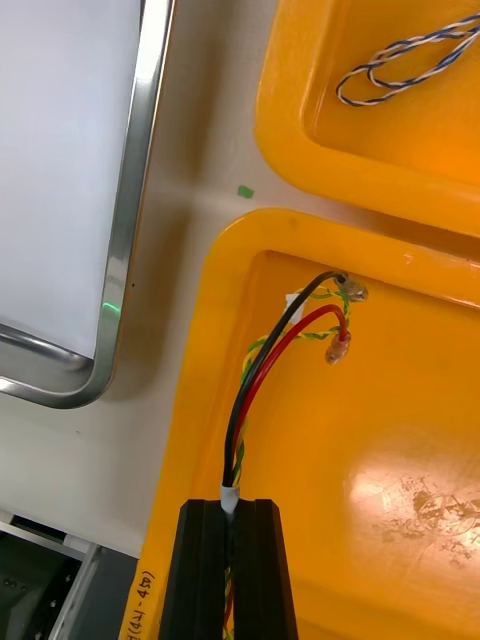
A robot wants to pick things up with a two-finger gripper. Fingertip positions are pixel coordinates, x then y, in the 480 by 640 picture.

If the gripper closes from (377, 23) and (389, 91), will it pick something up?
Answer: Yes

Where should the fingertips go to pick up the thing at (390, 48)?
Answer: [[381, 18], [399, 89]]

